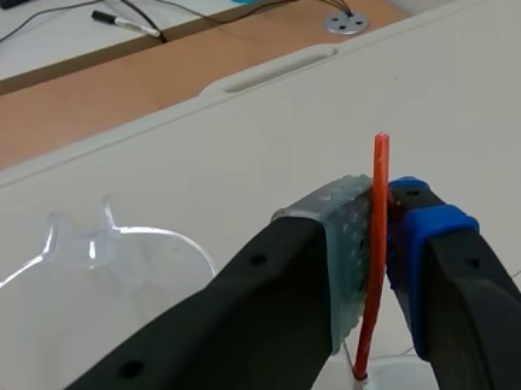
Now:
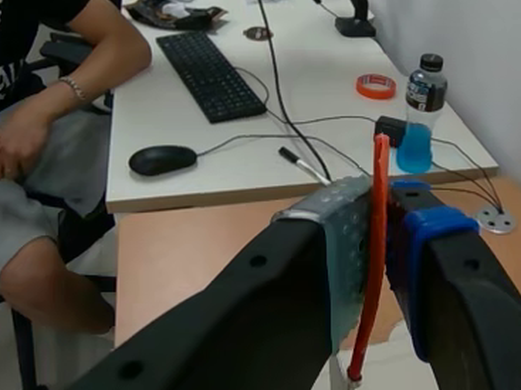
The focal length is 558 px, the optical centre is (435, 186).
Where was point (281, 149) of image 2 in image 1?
[94, 13]
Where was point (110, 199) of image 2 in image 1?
out of view
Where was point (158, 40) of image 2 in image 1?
out of view
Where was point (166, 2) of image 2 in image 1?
out of view
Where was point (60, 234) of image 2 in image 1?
out of view
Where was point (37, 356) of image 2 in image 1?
out of view
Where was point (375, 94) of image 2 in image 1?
out of view
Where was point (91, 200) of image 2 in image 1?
out of view
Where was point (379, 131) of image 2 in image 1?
out of view
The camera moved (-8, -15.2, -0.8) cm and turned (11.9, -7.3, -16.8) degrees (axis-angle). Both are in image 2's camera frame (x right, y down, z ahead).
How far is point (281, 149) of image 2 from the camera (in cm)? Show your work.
In image 1: (94, 13)
Lens distortion: too large to triangulate
Depth ≈ 102.0 cm
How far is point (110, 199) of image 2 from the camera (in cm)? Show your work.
In image 1: out of view, so can't triangulate
Depth ≈ 85.4 cm
